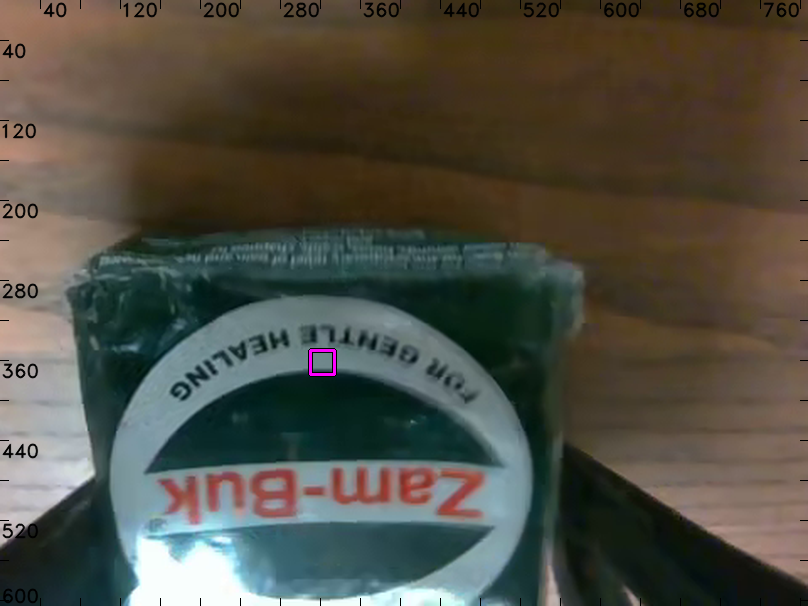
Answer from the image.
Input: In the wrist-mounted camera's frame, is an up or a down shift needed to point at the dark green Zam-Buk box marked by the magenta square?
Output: up
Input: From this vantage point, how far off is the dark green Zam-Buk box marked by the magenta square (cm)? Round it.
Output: 7 cm
